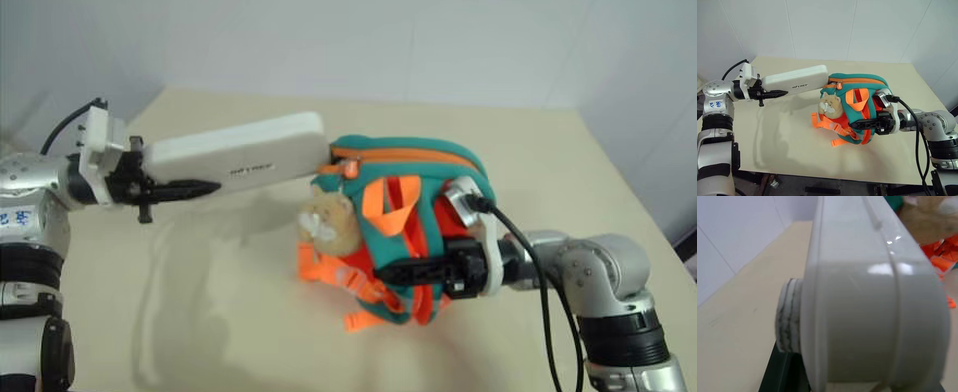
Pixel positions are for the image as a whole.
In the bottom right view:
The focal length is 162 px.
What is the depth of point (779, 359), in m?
0.067
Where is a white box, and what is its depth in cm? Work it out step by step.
Location: (868, 298)
Endpoints: (801, 294), (945, 294)
Apparent size = 945 - 801 = 144 px
Real size: about 5.4 cm
Distance from the camera = focal length * real size / apparent size = 162 * 5.4 / 144 = 6.1 cm
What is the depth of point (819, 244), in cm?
6.5
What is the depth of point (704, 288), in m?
0.394
